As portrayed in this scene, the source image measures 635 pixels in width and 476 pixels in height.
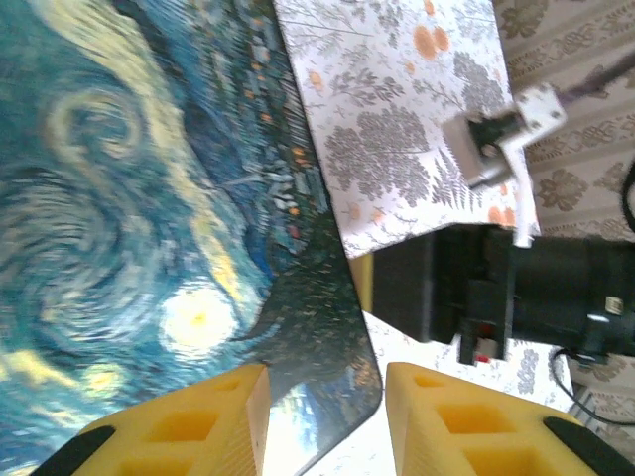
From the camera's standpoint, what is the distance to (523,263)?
0.189 meters

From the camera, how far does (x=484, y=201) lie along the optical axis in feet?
1.612

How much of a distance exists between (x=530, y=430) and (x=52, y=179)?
0.494 feet

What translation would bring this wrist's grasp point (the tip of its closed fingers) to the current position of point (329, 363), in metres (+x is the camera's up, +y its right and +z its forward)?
(-0.028, 0.003, 0.101)

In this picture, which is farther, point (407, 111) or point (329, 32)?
point (407, 111)

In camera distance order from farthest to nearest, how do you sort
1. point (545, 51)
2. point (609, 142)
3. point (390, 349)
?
point (545, 51)
point (609, 142)
point (390, 349)

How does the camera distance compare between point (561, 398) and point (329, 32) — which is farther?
point (561, 398)

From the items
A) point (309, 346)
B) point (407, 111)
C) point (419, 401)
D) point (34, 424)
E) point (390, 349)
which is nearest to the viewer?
point (419, 401)

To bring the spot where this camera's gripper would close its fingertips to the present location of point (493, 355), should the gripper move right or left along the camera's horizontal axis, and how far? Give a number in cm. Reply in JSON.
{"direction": "right", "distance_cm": 7.7}

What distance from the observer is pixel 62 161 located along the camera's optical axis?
132 millimetres

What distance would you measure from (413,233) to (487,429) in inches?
12.89

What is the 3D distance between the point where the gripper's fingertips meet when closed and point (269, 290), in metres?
0.089

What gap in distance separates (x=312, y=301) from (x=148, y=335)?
3.07 inches

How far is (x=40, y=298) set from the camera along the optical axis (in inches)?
4.84

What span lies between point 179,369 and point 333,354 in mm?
79

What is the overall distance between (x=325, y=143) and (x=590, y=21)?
491mm

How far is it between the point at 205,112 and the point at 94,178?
0.180 ft

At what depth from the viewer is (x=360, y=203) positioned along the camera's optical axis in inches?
13.68

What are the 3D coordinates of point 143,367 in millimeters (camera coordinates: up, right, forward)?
(-47, -65, 140)

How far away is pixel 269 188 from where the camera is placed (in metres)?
0.185

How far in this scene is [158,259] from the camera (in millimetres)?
148

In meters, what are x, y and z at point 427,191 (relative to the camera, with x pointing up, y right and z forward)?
(0.050, 0.114, 0.414)

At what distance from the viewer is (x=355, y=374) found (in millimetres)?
204

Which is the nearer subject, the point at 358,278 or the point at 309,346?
the point at 309,346

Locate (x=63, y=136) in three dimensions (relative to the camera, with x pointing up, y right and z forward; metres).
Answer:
(0.036, -0.090, 0.133)

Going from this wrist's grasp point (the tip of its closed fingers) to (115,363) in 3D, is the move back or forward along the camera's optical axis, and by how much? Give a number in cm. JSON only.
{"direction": "forward", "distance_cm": 4.1}

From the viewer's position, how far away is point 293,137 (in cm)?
19.8
